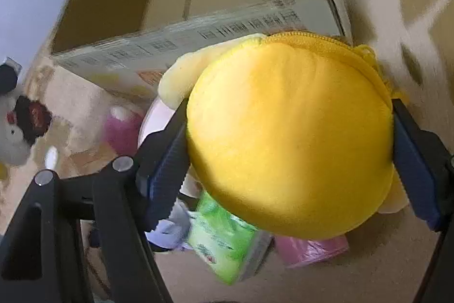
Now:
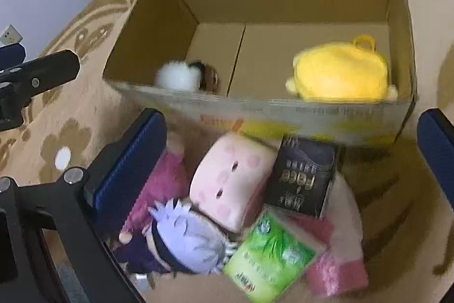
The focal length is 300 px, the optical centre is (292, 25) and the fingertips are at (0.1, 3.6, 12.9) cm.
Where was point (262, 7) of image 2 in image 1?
out of view
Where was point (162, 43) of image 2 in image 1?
[110, 15]
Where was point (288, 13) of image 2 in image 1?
out of view
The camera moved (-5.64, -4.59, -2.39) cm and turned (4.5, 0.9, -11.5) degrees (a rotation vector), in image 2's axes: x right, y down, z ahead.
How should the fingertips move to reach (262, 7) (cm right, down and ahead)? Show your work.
Same point in image 1: out of view, so can't triangulate
Estimated depth ≈ 33.4 cm
Right of the camera = (x - centre x) · depth / focal length = (262 - 292) · 33.4 / 300 = -3.3 cm
Down from the camera = (y - centre y) · depth / focal length = (7 - 25) · 33.4 / 300 = -2.0 cm
From the fingertips = (right, down, depth) - fingertips = (-3.3, -2.0, 33.4) - (0.1, 3.6, 12.9) = (-3.4, -5.6, 20.5) cm
Would the fingertips close on that exact spot? no
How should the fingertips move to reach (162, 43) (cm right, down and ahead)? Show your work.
Same point in image 1: (110, 15)
Lens distortion: too large to triangulate
Estimated depth ≈ 30.5 cm
Right of the camera ≈ -14.1 cm
Down from the camera ≈ 2.0 cm
From the fingertips = (right, down, depth) - fingertips = (-14.1, 2.0, 30.5) - (0.1, 3.6, 12.9) = (-14.2, -1.6, 17.6) cm
Would the fingertips close on that exact spot? no
